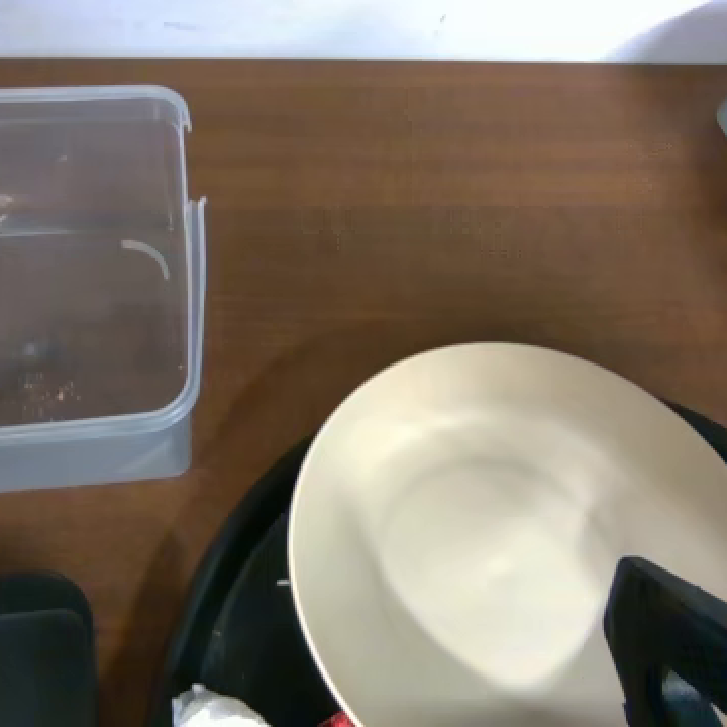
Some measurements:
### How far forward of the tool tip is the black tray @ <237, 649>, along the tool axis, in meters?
0.14m.

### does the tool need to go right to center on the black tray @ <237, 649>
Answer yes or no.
No.

